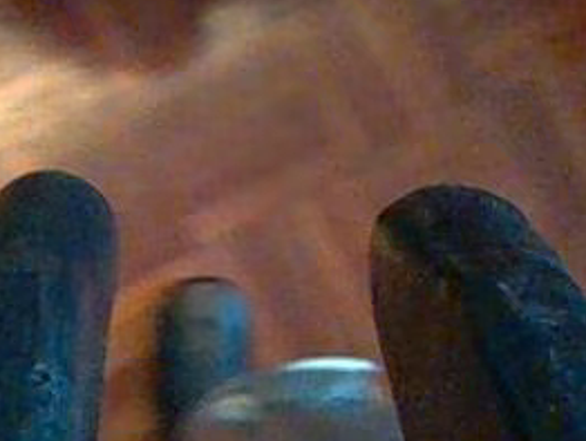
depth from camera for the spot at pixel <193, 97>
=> The depth is 64.5 cm.
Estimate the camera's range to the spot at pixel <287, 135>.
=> It's 66.0 cm away.
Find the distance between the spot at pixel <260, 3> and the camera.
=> Depth: 65.5 cm.
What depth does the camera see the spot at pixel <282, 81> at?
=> 66.1 cm or so.
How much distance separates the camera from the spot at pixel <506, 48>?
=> 69.9 cm or so.
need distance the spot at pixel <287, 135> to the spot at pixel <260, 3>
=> I'd say 9.7 cm.
